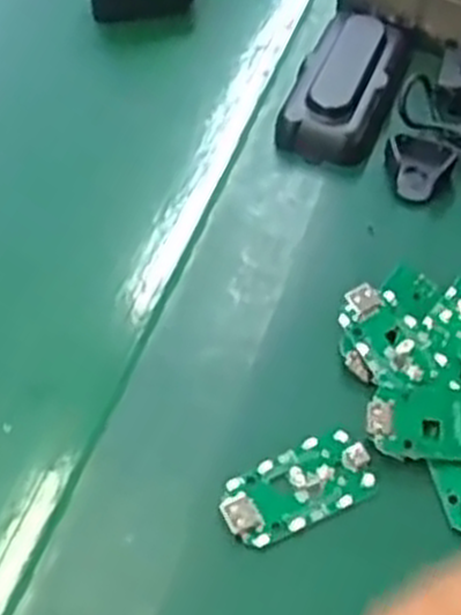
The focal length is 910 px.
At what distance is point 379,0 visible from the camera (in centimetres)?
51.2

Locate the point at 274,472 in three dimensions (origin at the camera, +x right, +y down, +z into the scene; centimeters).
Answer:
(1.8, 6.6, 37.9)

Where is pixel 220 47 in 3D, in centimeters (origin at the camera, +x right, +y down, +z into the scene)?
(-0.6, -16.0, 54.9)

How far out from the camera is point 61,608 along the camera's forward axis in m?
0.349

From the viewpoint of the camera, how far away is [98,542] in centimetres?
36.3

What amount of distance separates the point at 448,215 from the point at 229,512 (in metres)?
0.194

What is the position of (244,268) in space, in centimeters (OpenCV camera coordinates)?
(0.7, -1.9, 43.9)

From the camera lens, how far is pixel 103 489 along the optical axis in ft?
1.235

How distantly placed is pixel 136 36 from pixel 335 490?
31.3cm

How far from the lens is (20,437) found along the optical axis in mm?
538

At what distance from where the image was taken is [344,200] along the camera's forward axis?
0.460 meters

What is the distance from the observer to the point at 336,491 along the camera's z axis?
14.82 inches

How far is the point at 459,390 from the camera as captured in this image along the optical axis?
0.392 metres

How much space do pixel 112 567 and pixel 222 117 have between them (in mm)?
256

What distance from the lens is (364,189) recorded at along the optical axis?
1.532ft
